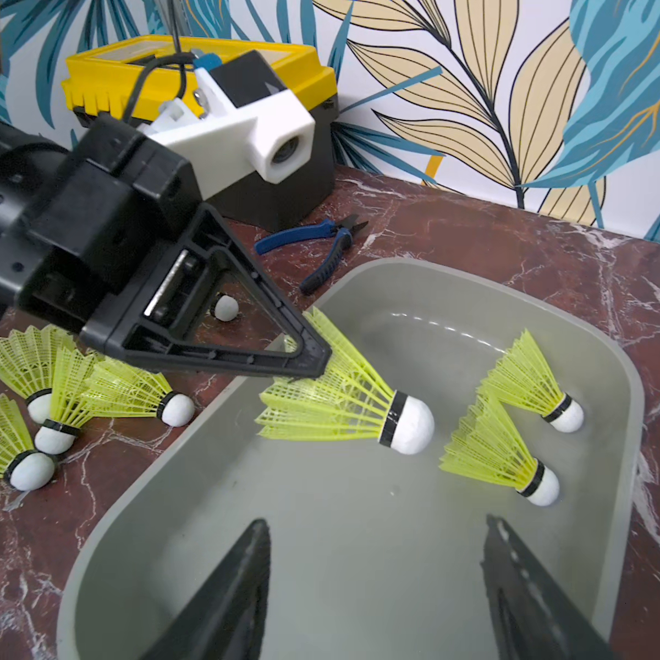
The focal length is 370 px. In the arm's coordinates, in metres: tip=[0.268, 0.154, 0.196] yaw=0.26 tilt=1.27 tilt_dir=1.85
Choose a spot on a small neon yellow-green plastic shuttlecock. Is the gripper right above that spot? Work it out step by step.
Small neon yellow-green plastic shuttlecock: at (488, 455)
Where the gripper would land: (386, 651)
Gap right in the picture ≈ 0.071 m
Gap up in the picture ≈ 0.093 m
Picture right, in the arm's axes = (cos(yaw), sin(yaw)) = (cos(0.26), sin(0.26)) = (0.966, 0.257)
Picture up, in the arm's axes = (-sin(yaw), cos(yaw)) = (-0.257, 0.966)
Move = gap right × picture right + gap up × picture up = 0.071 × (0.966, 0.257) + 0.093 × (-0.257, 0.966) = (0.045, 0.108) m
Target = tip + move = (0.268, 0.154) + (0.045, 0.108) = (0.313, 0.262) m
Distance to move = √(0.045² + 0.108²) = 0.117 m
Lined up (within 0.02 m)? 0.117 ≥ 0.02, so no
